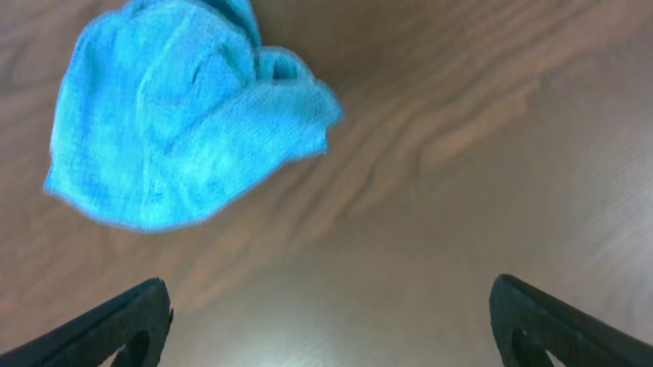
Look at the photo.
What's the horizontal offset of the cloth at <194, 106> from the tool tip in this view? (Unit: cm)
left: 9.8 centimetres
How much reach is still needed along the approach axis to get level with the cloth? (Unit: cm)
17.6 centimetres
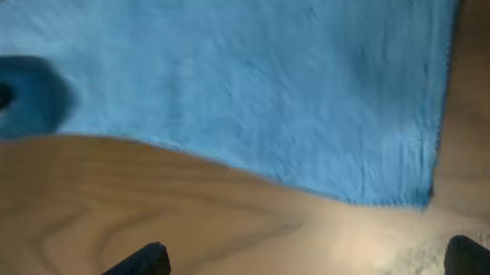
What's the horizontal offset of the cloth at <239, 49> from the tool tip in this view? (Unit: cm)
left: 3.1 centimetres
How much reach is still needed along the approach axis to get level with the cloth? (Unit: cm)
11.4 centimetres
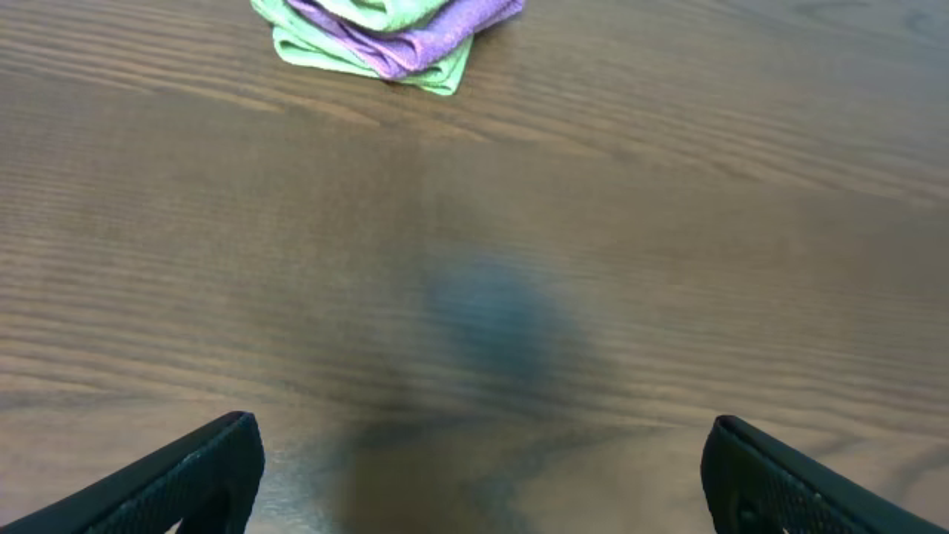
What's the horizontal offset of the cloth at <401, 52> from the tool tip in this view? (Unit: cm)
left: 4.7 centimetres
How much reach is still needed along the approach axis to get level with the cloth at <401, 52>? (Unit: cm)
25.0 centimetres
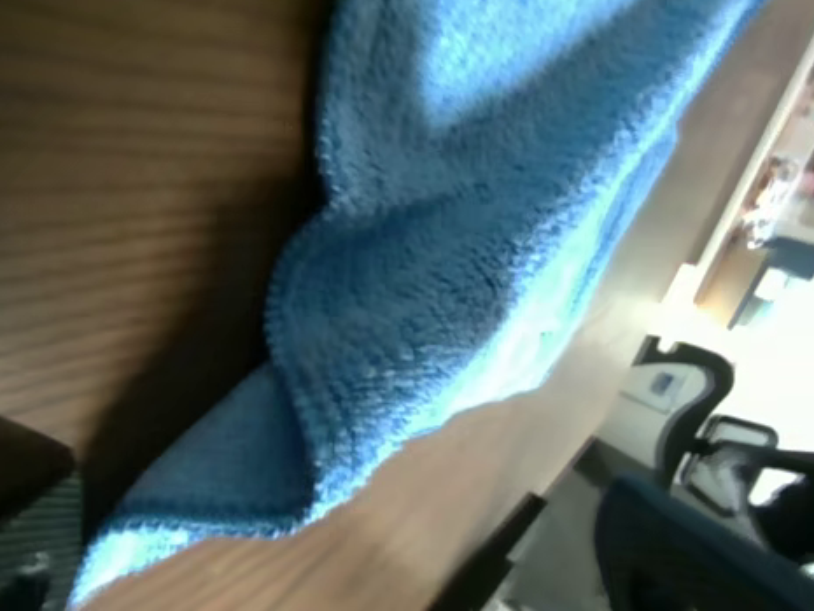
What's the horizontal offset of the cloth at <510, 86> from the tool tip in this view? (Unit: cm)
right: 4.4 centimetres
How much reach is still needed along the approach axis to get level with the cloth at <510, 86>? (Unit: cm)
7.8 centimetres
